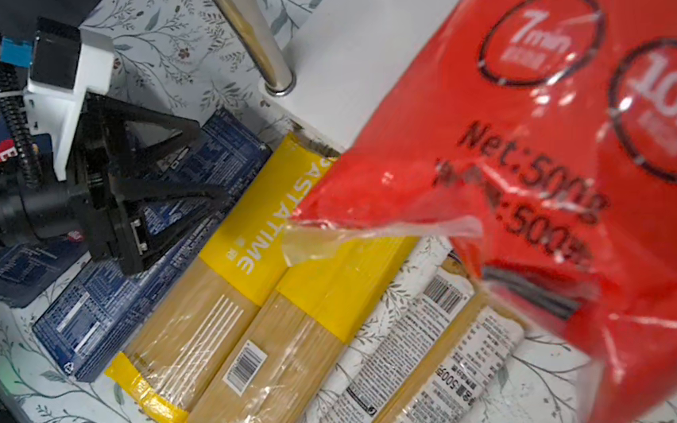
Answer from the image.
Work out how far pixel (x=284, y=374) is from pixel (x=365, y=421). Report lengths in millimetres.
Roughly 76 mm in a straight line.
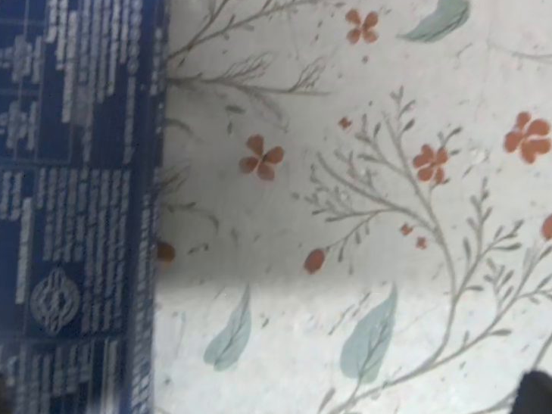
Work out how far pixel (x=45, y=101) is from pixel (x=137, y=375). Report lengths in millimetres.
Roughly 73 mm in a straight line.
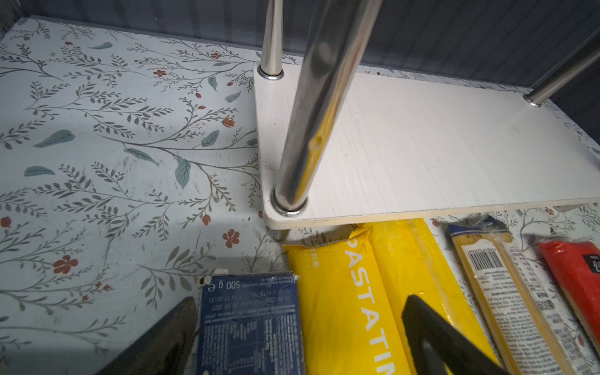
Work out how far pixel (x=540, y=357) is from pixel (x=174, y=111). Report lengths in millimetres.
Roughly 444 mm in a straight line.
